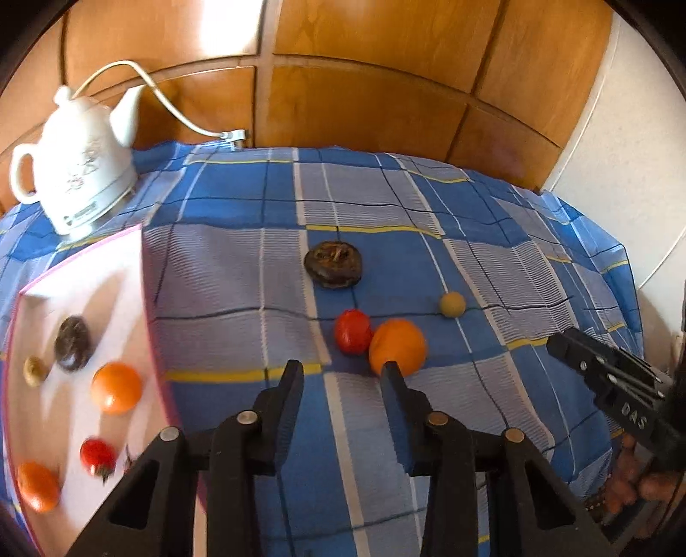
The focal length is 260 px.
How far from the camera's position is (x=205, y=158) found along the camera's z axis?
32.1cm

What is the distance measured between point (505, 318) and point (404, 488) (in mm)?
197

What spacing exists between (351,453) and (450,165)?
0.53 m

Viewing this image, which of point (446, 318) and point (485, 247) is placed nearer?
point (446, 318)

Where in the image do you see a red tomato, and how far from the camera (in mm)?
[352,331], 181 mm

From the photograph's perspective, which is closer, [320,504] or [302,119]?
[320,504]

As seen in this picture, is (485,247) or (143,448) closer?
(143,448)

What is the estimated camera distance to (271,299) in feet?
0.64

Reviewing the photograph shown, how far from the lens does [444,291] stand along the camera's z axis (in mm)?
247

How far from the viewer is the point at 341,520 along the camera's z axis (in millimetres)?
116

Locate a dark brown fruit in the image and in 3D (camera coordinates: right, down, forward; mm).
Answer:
[334,264], at (-5, -28, 211)

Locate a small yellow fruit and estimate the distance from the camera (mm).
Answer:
[452, 304], 219 mm

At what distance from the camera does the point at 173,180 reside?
0.28 m

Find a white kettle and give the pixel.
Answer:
(72, 172)

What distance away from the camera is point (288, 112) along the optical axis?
0.35 meters

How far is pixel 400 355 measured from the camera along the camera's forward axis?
162mm

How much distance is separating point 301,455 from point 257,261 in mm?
162

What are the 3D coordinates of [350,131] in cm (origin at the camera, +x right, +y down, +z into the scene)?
(1.7, -29.8, 40.3)

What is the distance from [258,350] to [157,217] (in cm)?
19.9

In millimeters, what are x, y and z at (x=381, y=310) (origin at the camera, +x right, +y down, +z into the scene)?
(34, 10, 220)

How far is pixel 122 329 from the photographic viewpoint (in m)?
0.16
